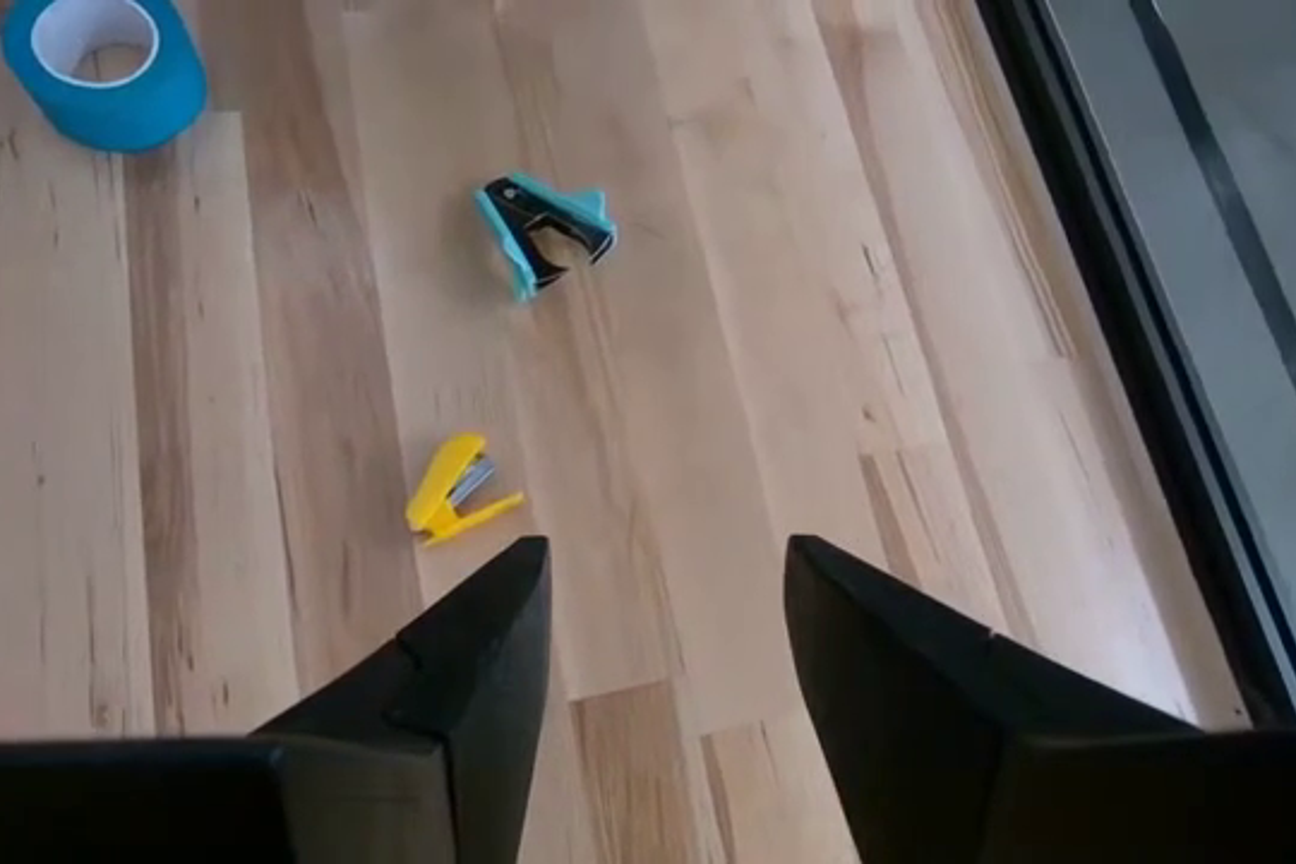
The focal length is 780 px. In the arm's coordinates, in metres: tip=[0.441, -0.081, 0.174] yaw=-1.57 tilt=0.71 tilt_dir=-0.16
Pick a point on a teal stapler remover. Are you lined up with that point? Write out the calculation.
Teal stapler remover: at (541, 217)
Spot straight below the gripper: (564, 652)
Gap right in the picture: about -0.015 m
Gap up in the picture: about 0.164 m
Picture right, in the arm's axes = (cos(yaw), sin(yaw)) = (cos(-1.57), sin(-1.57)) = (0.001, -1.000)
Picture up, in the arm's axes = (-sin(yaw), cos(yaw)) = (1.000, 0.001)
Move = gap right * picture right + gap up * picture up = -0.015 * (0.001, -1.000) + 0.164 * (1.000, 0.001) = (0.164, 0.015) m
New position = tip + move = (0.441, -0.081) + (0.164, 0.015) = (0.605, -0.066) m
Distance to move = sqrt(0.164^2 + 0.015^2) = 0.165 m
Lined up (within 0.02 m)? 0.165 >= 0.02, so no
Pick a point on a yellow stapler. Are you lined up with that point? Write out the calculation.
Yellow stapler: at (462, 490)
Spot straight below the gripper: (564, 652)
Gap right in the picture: about -0.039 m
Gap up in the picture: about 0.053 m
Picture right, in the arm's axes = (cos(yaw), sin(yaw)) = (cos(-1.57), sin(-1.57)) = (0.001, -1.000)
Picture up, in the arm's axes = (-sin(yaw), cos(yaw)) = (1.000, 0.001)
Move = gap right * picture right + gap up * picture up = -0.039 * (0.001, -1.000) + 0.053 * (1.000, 0.001) = (0.053, 0.039) m
New position = tip + move = (0.441, -0.081) + (0.053, 0.039) = (0.494, -0.042) m
Distance to move = sqrt(0.053^2 + 0.039^2) = 0.066 m
Lined up (within 0.02 m)? 0.066 >= 0.02, so no
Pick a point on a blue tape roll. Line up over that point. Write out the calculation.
Blue tape roll: at (106, 58)
Spot straight below the gripper: (564, 652)
Gap right in the picture: about -0.191 m
Gap up in the picture: about 0.223 m
Picture right, in the arm's axes = (cos(yaw), sin(yaw)) = (cos(-1.57), sin(-1.57)) = (0.001, -1.000)
Picture up, in the arm's axes = (-sin(yaw), cos(yaw)) = (1.000, 0.001)
Move = gap right * picture right + gap up * picture up = -0.191 * (0.001, -1.000) + 0.223 * (1.000, 0.001) = (0.223, 0.191) m
New position = tip + move = (0.441, -0.081) + (0.223, 0.191) = (0.664, 0.110) m
Distance to move = sqrt(0.223^2 + 0.191^2) = 0.294 m
Lined up already (within 0.02 m)? 0.294 >= 0.02, so no
